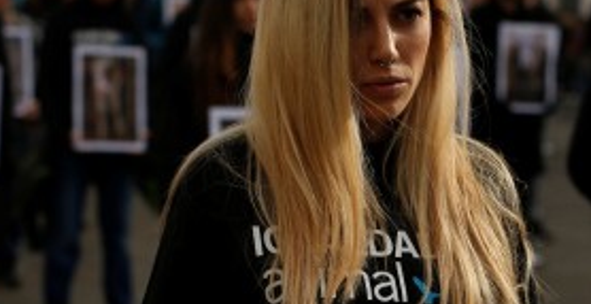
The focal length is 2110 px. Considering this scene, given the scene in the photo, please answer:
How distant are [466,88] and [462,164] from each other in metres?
0.12

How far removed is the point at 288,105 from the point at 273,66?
0.05 meters

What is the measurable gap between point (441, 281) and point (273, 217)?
0.78 ft

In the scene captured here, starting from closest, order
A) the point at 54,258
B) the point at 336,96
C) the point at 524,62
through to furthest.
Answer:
the point at 336,96 → the point at 54,258 → the point at 524,62

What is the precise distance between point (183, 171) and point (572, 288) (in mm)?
10113

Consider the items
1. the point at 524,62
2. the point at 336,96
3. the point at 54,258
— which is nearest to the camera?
the point at 336,96

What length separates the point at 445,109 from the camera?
2842 millimetres

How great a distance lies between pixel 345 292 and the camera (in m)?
2.73

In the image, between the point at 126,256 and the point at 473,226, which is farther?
the point at 126,256

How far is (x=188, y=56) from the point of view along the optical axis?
7.81 m

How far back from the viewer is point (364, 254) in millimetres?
2739

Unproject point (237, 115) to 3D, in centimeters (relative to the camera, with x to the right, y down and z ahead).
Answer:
(-20, -12, 725)

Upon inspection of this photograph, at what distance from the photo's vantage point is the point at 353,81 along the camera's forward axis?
276 cm

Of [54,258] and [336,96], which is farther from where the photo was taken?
[54,258]

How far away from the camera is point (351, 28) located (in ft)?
8.93

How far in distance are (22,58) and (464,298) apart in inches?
372

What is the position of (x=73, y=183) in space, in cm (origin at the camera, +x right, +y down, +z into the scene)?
(-112, 16, 1066)

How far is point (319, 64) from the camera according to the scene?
8.83 feet

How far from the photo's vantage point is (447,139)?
9.33 feet

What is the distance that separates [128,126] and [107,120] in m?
0.12

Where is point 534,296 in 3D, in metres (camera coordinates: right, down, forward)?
(0.33, 0.20, 2.95)

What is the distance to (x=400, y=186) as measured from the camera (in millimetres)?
2828
